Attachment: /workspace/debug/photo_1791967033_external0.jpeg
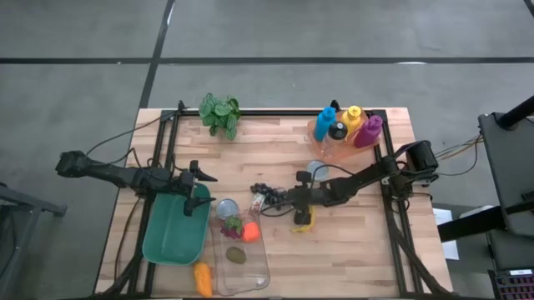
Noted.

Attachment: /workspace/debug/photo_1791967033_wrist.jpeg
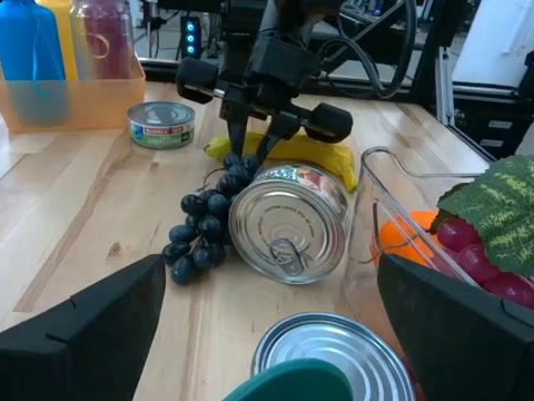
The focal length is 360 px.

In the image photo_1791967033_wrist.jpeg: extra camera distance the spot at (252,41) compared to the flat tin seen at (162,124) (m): 0.214
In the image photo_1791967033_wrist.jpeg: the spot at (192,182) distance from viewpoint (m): 0.385
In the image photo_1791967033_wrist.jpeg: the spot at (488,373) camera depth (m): 0.070
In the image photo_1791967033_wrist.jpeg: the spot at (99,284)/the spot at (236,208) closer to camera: spot at (99,284)
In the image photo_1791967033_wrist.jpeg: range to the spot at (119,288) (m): 0.077
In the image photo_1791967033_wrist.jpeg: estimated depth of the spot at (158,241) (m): 0.300
